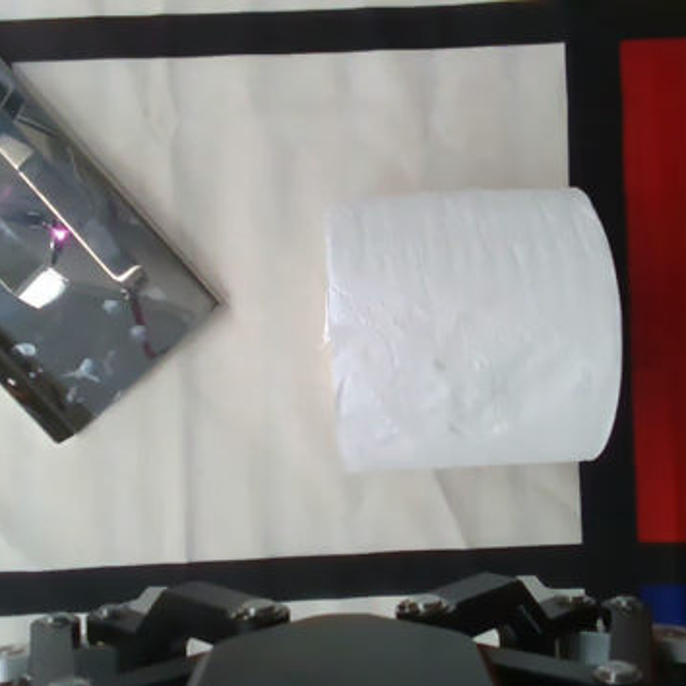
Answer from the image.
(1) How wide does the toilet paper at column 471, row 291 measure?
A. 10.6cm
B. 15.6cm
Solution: A
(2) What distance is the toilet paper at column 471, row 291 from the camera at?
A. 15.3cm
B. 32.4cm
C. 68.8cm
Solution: B
